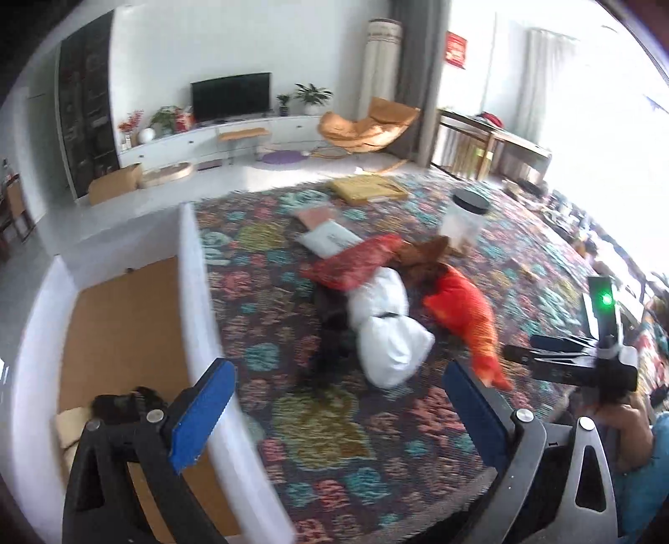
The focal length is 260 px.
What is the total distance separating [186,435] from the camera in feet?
0.213

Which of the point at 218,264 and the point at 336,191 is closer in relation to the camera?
the point at 218,264

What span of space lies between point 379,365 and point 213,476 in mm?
211

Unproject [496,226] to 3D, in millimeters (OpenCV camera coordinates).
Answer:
(455, -175, 624)

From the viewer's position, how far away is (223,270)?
16.03 inches

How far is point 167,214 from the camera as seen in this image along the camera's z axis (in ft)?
1.157

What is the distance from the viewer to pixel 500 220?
66.2 cm

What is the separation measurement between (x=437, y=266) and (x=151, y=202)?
233.2cm

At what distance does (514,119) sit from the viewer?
2.397 meters

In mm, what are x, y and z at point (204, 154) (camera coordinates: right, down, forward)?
(-1460, -1455, 2273)

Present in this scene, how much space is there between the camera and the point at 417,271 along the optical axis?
1.280ft

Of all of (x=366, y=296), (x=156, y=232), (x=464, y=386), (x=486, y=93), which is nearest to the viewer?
(x=464, y=386)

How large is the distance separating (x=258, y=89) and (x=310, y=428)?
3.103 m

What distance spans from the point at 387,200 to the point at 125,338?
0.648 metres

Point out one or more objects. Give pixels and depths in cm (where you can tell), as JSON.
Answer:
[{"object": "box", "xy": [196, 301]}, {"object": "patterned cloth", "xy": [334, 439], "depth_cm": 23.9}]

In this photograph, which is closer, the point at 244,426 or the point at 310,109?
the point at 244,426

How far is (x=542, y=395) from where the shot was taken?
27.0cm

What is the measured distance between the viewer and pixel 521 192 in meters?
1.007
